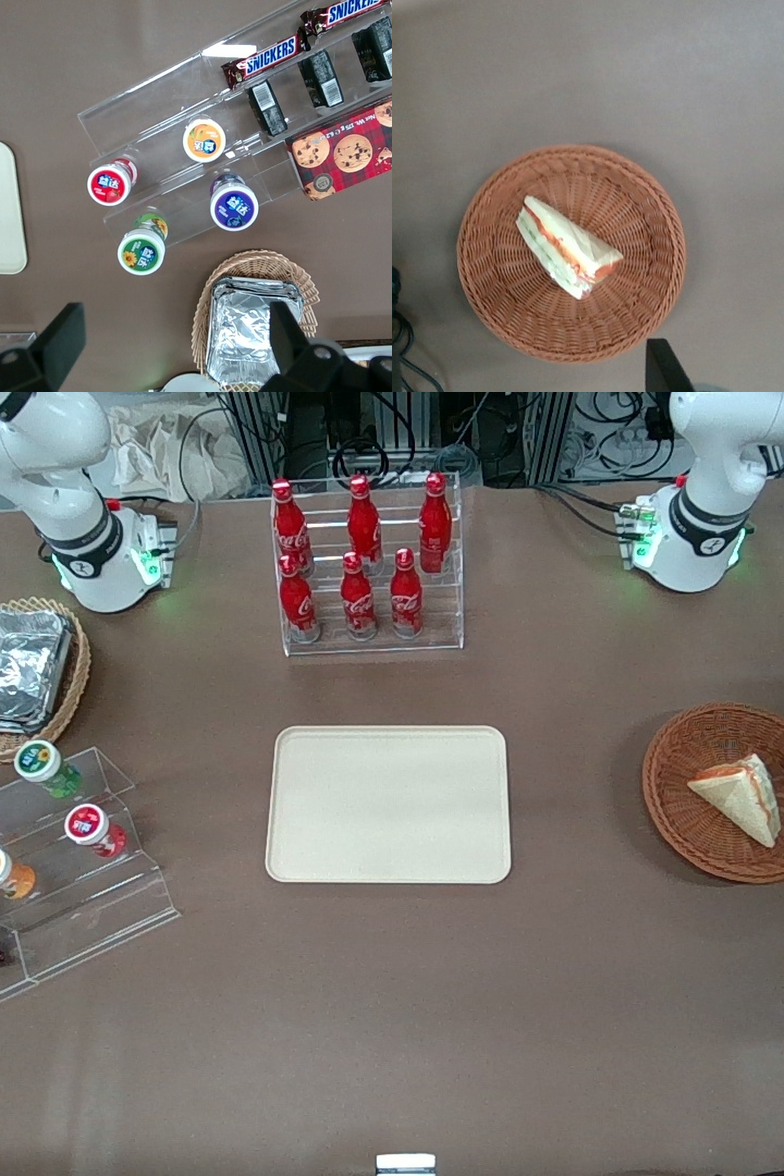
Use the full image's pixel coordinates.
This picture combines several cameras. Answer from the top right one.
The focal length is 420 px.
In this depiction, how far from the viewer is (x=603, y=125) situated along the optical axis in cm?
56.7

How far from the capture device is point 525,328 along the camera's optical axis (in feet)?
1.912

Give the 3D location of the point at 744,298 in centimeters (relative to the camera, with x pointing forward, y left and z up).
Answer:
(61.0, -22.6, -14.8)

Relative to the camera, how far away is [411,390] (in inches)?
24.87

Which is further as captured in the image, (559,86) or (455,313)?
(455,313)

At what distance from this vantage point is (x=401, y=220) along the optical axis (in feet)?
1.935

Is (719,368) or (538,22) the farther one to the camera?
(719,368)

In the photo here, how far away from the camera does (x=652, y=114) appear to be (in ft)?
1.853

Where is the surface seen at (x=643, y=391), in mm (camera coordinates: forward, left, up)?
(636, -84, -298)

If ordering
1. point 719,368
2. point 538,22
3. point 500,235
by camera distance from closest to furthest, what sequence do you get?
point 538,22
point 500,235
point 719,368

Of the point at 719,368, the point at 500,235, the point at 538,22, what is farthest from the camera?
the point at 719,368

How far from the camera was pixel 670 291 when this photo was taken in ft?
1.807

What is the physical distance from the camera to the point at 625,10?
54.3 centimetres

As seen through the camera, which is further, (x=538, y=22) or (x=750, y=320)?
(x=750, y=320)

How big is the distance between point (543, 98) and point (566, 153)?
0.311ft

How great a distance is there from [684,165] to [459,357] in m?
0.438

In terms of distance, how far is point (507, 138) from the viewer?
570 millimetres

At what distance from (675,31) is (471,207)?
34.4 cm

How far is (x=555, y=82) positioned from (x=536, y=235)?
0.665ft

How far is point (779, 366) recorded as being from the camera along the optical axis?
628 millimetres

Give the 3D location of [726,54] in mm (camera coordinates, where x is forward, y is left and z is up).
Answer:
(552, -180, 183)

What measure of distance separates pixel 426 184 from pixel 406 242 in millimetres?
90

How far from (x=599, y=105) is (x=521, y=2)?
0.532 ft
